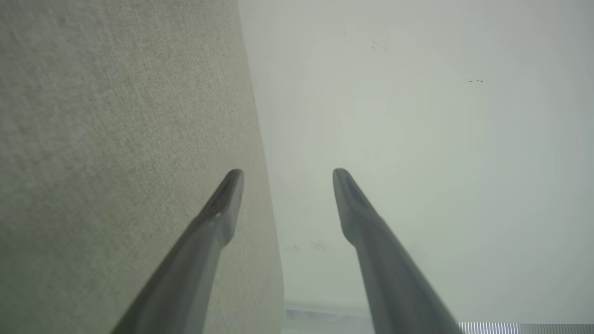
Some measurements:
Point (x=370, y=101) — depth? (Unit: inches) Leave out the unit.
23.4
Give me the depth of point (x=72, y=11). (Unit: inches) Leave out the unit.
4.0
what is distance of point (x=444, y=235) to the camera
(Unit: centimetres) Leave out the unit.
79.5
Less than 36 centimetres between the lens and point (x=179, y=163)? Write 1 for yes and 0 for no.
1
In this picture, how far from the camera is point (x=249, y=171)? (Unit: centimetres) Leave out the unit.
32.0
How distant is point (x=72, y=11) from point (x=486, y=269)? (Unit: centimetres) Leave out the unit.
124.4
